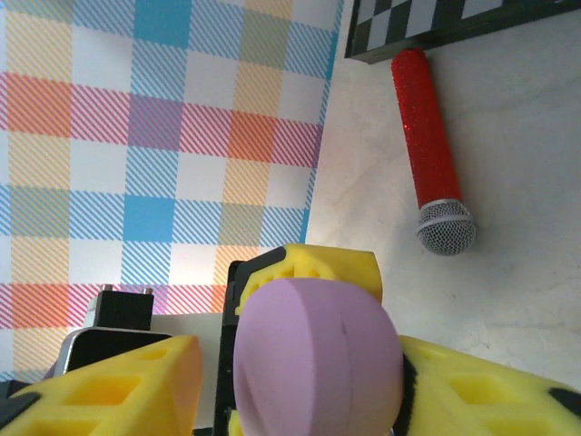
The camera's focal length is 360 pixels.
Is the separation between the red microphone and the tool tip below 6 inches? no
